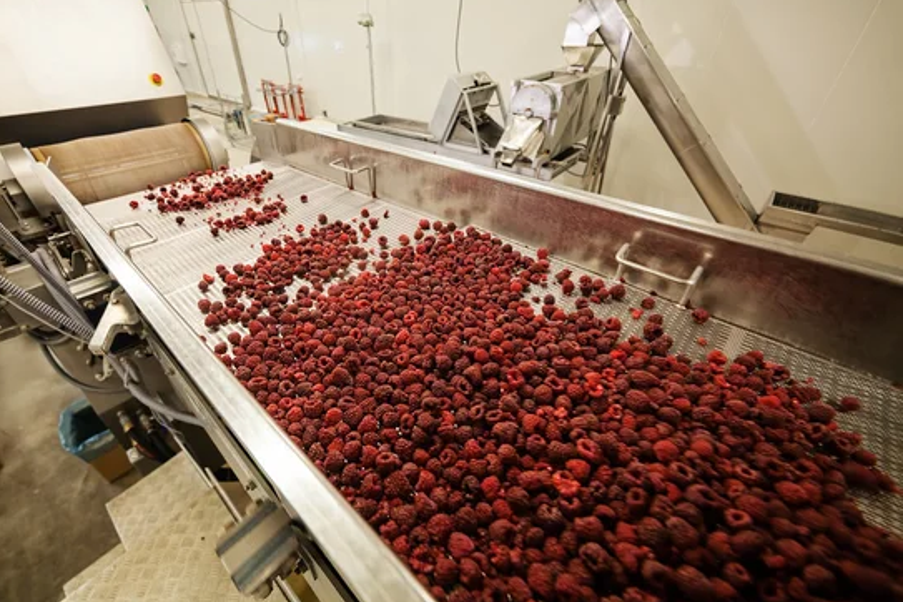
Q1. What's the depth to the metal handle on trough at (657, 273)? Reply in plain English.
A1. In this image, the depth of the metal handle on trough at (657, 273) is roughly 687 millimeters.

